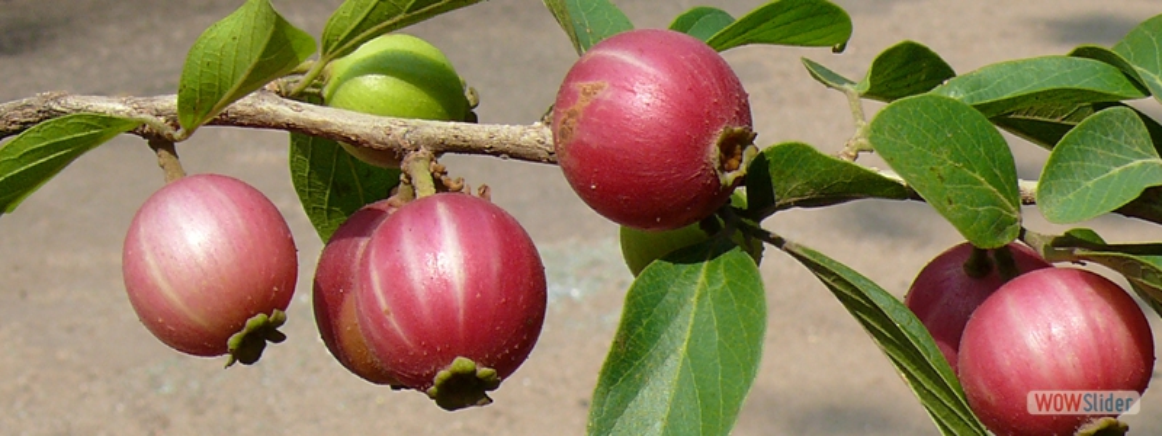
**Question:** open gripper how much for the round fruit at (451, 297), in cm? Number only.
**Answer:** 2.3

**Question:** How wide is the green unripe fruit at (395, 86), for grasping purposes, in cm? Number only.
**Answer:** 2.0

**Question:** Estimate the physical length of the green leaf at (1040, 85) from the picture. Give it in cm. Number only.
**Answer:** 2.7

